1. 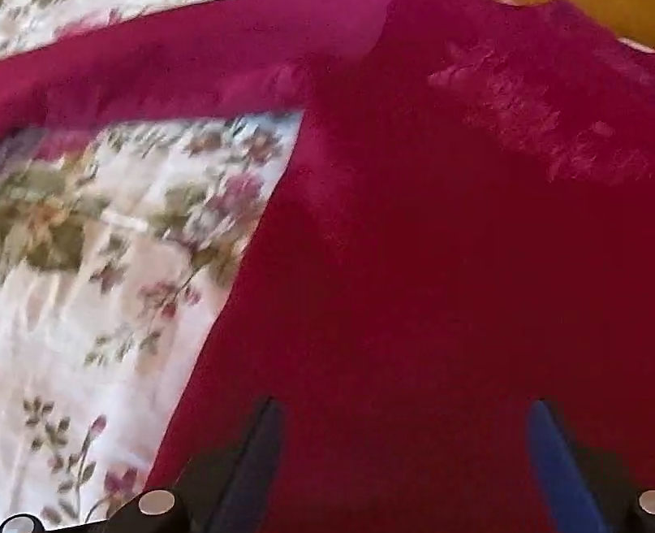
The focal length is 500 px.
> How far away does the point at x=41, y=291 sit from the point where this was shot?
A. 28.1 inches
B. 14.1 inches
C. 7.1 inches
C
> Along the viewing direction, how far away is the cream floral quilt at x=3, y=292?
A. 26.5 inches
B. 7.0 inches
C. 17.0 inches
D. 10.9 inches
B
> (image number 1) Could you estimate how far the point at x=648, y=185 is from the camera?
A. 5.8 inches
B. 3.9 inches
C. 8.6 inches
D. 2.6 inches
C
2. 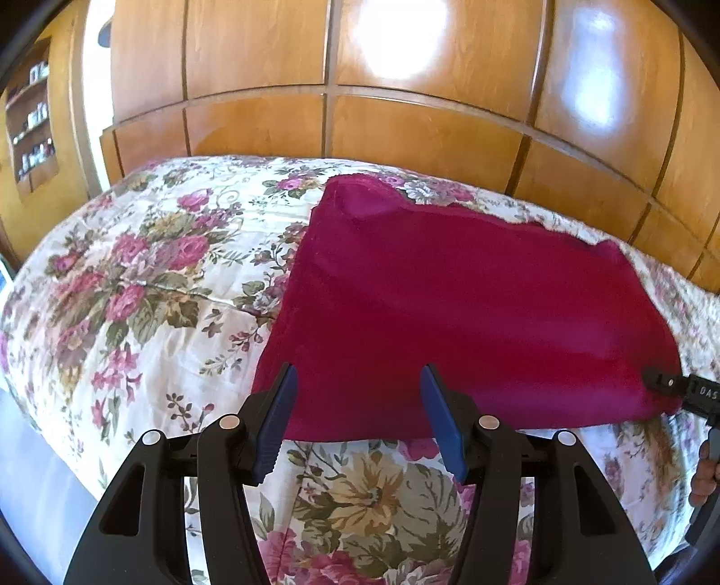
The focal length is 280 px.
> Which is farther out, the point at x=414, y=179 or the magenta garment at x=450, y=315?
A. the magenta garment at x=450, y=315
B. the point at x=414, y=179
B
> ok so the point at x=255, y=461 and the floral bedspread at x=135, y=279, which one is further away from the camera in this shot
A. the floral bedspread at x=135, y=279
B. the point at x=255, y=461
A
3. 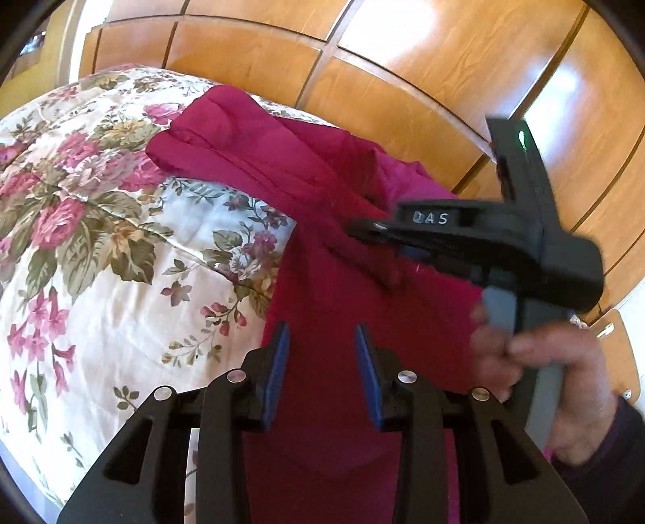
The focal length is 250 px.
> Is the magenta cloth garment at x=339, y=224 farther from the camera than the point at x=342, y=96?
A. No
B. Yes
A
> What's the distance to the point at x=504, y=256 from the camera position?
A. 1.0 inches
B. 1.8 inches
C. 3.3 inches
C
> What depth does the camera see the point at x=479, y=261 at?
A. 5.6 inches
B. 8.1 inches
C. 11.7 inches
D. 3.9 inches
D
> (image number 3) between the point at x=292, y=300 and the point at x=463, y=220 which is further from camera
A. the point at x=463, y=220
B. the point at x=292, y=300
B
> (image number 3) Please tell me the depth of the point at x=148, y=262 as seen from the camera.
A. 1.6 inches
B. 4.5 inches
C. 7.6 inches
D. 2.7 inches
B
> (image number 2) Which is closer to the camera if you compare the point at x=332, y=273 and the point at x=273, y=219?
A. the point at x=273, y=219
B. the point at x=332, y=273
B
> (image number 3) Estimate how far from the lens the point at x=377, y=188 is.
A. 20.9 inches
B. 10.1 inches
B
